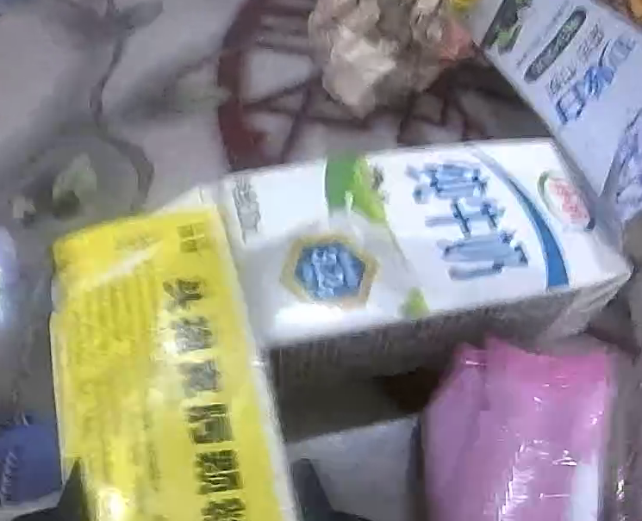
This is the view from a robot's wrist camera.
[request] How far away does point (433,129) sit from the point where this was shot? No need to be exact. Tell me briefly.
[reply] The distance between the lens and point (433,129) is 21 centimeters.
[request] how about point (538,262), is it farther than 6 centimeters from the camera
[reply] Yep.
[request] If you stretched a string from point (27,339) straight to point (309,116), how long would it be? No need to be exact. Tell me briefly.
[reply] Point (27,339) and point (309,116) sit about 14 centimeters from each other.
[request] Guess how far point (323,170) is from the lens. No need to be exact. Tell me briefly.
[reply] The range from the camera to point (323,170) is 14 centimeters.
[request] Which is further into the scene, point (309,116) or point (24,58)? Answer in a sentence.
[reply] Depth comparison of point (309,116) and point (24,58): the farther is point (24,58).
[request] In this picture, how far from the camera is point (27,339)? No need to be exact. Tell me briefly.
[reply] The depth at point (27,339) is 16 centimeters.
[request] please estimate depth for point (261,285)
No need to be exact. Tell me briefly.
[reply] The depth of point (261,285) is 12 centimeters.
